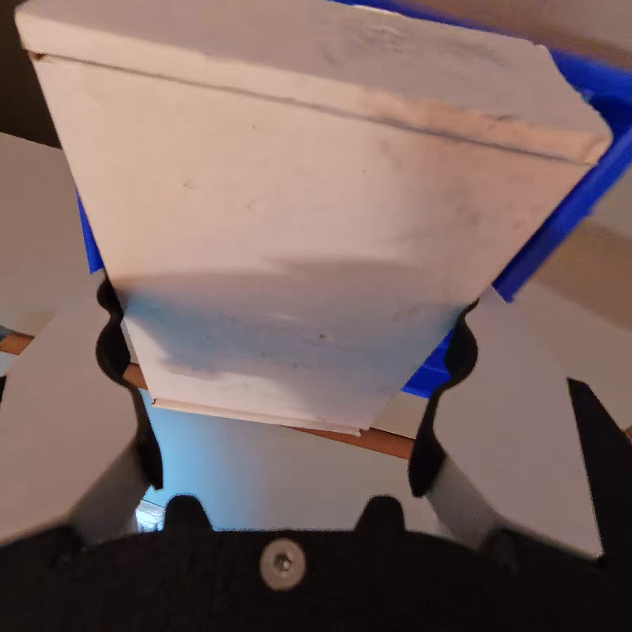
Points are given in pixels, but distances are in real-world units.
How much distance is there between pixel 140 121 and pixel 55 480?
0.067 meters

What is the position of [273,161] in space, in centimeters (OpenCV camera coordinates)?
(-0.9, -3.2, 7.7)

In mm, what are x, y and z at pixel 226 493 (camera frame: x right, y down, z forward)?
(-163, 308, 673)

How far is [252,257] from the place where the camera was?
0.099 meters

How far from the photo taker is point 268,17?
2.96 inches

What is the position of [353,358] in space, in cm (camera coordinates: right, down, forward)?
(1.2, 1.4, 13.6)

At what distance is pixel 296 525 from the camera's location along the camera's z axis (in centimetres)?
73.7

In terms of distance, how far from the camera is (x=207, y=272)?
0.104 m

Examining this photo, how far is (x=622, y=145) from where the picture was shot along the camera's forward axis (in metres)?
0.217

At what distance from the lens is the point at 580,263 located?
0.325 metres

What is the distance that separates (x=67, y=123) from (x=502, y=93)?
85 mm

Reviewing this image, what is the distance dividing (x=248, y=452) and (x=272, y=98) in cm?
55.7

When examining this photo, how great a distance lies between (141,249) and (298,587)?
0.083m

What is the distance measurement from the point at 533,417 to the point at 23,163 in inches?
15.85

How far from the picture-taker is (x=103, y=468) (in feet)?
0.207

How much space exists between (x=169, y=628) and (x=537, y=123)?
3.70 inches

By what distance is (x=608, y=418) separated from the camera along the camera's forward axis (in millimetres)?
81

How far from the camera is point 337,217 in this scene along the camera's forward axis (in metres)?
0.088
